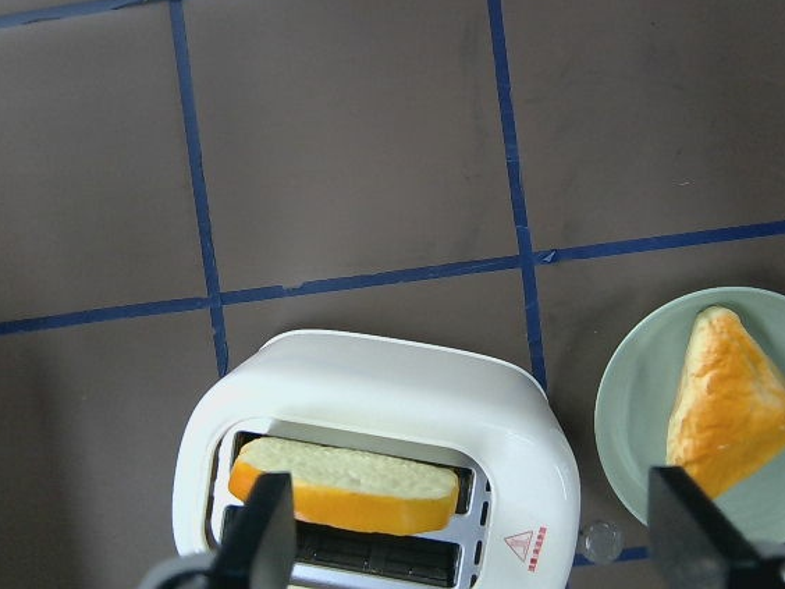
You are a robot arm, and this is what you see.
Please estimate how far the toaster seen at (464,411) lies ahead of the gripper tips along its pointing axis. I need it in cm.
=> 18.9 cm
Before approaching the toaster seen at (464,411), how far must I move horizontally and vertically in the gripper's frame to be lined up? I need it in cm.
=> 1.2 cm to the right / 4.5 cm down
